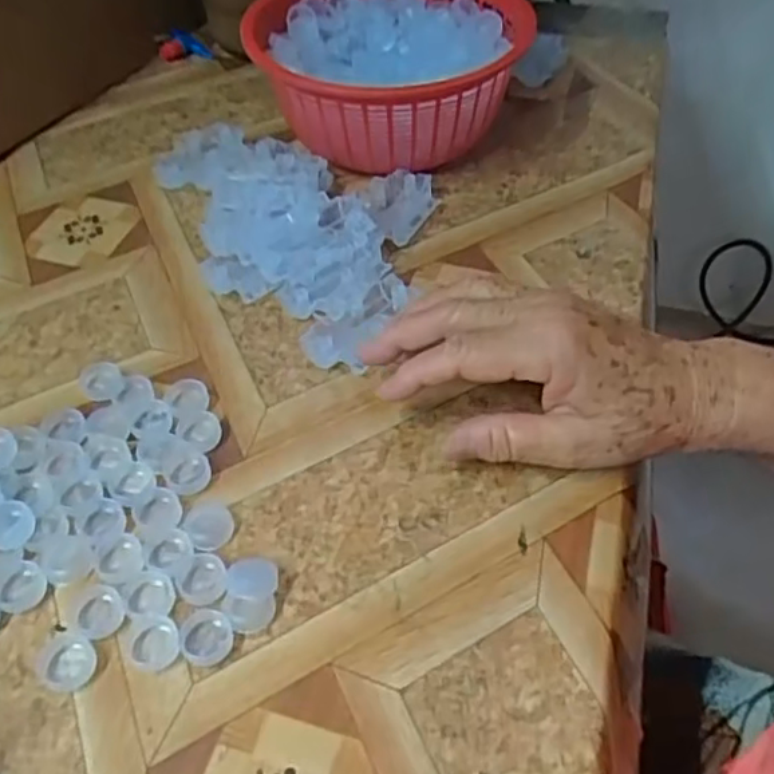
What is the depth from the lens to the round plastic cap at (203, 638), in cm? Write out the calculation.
Edges: (205, 608), (205, 668)
Physical size across the line of sight ≈ 2.3 cm
Apparent size = 668 − 608 = 60 px
Focal length ≈ 800 px
Distance = focal length × physical size ÷ apparent size = 800 × 2.3 ÷ 60 = 30.7 cm
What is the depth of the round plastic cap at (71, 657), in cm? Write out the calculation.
Edges: (66, 630), (66, 692)
Physical size across the line of sight ≈ 2.4 cm
Apparent size = 692 − 630 = 62 px
Distance = focal length × physical size ÷ apparent size = 800 × 2.4 ÷ 62 = 31.0 cm
